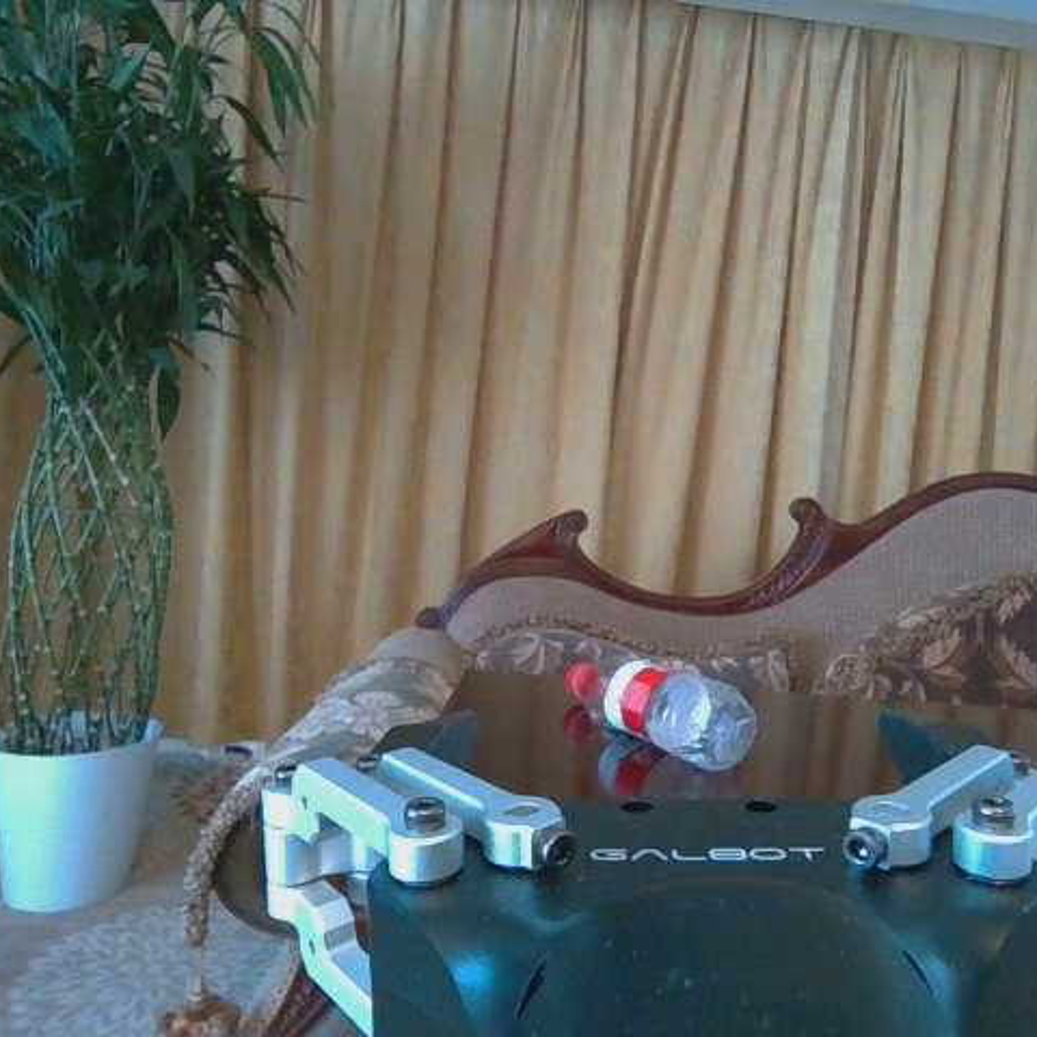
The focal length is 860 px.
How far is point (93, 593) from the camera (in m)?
1.931
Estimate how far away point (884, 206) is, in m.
2.555
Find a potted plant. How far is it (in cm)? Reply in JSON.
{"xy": [111, 227], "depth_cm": 165.5}
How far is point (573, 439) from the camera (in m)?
2.509
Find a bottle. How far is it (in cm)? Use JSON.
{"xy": [698, 718], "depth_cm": 62.2}
